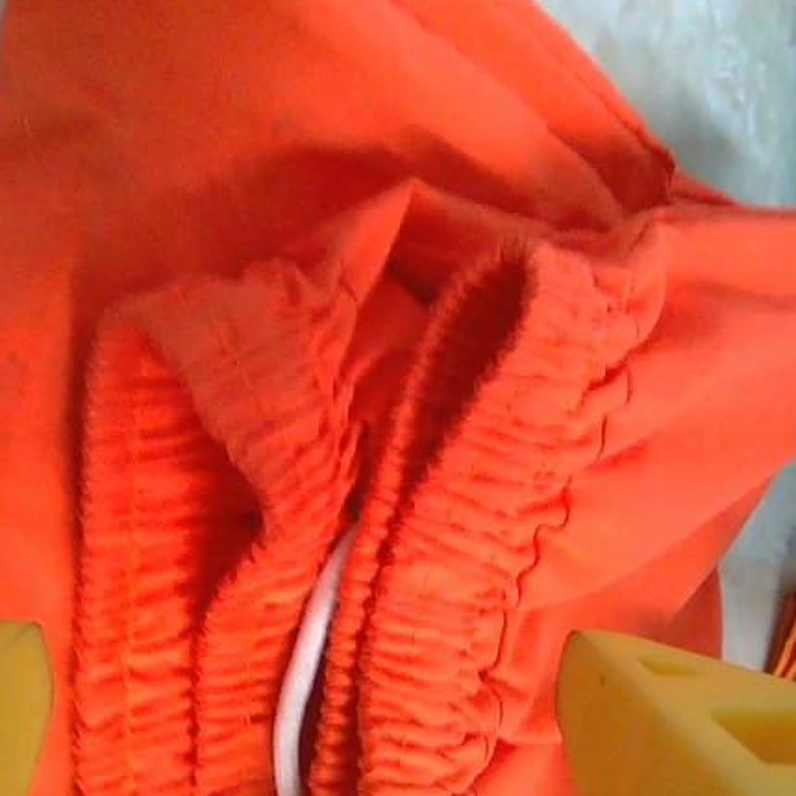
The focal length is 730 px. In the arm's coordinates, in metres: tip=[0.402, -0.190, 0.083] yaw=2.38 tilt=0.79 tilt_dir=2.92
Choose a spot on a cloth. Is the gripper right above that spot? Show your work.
Cloth: at (321, 250)
Spot straight below the gripper: (140, 576)
Error right in the picture ≈ 0.035 m
Error up in the picture ≈ 0.059 m
Picture right, in the arm's axes = (cos(yaw), sin(yaw)) = (cos(2.38), sin(2.38)) = (-0.724, 0.690)
Picture up, in the arm's axes = (-sin(yaw), cos(yaw)) = (-0.690, -0.724)
Move = error right * picture right + error up * picture up = 0.035 * (-0.724, 0.690) + 0.059 * (-0.690, -0.724) = (-0.066, -0.019) m
Goal = tip + move = (0.402, -0.190) + (-0.066, -0.019) = (0.336, -0.209) m
Distance to move = sqrt((-0.066)^2 + (-0.019)^2) = 0.069 m
Lined up (within 0.02 m)? 0.069 >= 0.02, so no
